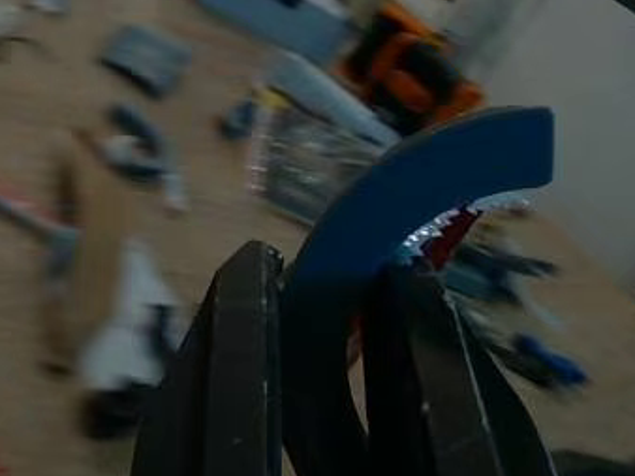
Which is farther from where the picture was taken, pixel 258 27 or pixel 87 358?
pixel 258 27

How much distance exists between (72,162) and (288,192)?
0.457 feet

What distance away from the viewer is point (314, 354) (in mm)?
95

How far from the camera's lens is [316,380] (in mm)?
95

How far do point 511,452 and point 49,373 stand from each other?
200mm

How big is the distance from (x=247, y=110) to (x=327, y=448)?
1.399 ft

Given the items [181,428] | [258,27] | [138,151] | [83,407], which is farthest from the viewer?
[258,27]

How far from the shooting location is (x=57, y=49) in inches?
16.59

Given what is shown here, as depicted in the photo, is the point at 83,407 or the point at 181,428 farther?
the point at 83,407

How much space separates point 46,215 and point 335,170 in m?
0.236

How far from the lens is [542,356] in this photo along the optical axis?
481 millimetres

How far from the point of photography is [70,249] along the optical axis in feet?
0.953

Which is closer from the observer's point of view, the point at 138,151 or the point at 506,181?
the point at 506,181

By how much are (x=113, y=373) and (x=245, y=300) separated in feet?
0.595

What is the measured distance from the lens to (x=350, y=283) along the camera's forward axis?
9.5cm

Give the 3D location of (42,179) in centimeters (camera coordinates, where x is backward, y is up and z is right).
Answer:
(-31.5, 2.4, -11.6)

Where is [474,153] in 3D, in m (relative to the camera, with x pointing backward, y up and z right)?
(-0.093, 0.010, 0.019)

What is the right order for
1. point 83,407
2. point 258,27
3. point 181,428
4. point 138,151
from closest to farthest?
point 181,428, point 83,407, point 138,151, point 258,27

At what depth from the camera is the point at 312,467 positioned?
0.096m

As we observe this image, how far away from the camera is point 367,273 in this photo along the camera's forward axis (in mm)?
95

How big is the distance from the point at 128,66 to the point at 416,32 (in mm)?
422

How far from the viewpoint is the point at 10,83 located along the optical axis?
0.361 metres

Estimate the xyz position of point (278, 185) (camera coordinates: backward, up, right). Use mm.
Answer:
(-441, 31, -22)
